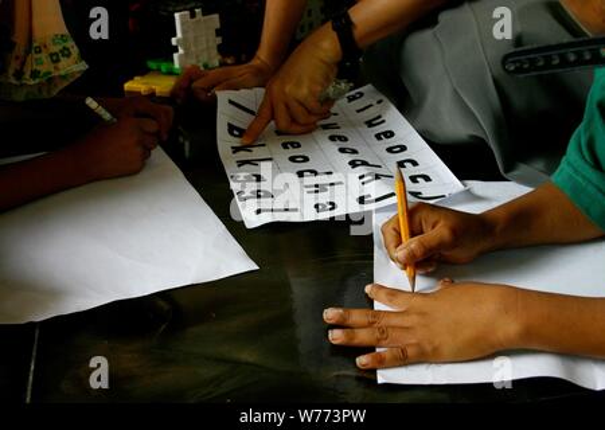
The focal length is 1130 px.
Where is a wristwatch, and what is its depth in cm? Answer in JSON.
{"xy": [347, 46], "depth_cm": 125.5}
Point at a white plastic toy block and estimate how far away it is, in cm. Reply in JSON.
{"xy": [196, 39], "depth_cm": 136.6}
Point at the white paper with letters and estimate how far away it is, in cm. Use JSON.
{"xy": [327, 161], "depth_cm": 118.0}
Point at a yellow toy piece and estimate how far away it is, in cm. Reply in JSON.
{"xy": [152, 85], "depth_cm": 135.9}
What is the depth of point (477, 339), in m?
0.913
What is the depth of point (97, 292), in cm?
99.6
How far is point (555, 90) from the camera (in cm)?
115.7
